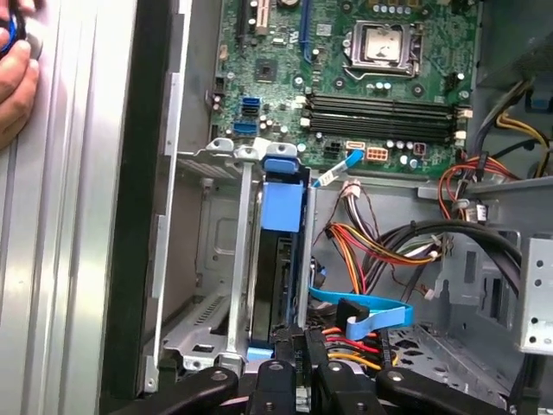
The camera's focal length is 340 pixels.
### Point (284, 224) and point (106, 124): which is further from the camera? Answer in a sentence.
Of point (284, 224) and point (106, 124), the one sitting further away is point (106, 124).

### What's the camera-distance offset of point (228, 137) beyond the disk at (275, 277), in inches? Answer in a sentence.
The camera's distance to point (228, 137) is greater than its distance to the disk at (275, 277) by 5.5 inches.

### Measure the straight-line distance from the disk at (275, 277) to the blue rail at (284, 207). I need it in inches. Answer in a sentence.
The disk at (275, 277) and the blue rail at (284, 207) are 1.6 inches apart.

### I'm trying to figure out if point (397, 115) or the blue rail at (284, 207) is closer to the camera. Which? Answer in a sentence.
Of the two, point (397, 115) and the blue rail at (284, 207), the one nearest the camera is the blue rail at (284, 207).

### Looking at this photo, what's the depth of point (421, 252), in inches? Answer in a sentence.
In this image, the depth of point (421, 252) is roughly 13.0 inches.

### How far would I have to move to get from point (106, 124) to point (24, 367) in a straight line, in inches? Answer in a sentence.
Point (24, 367) lies at a distance from point (106, 124) of about 10.8 inches.

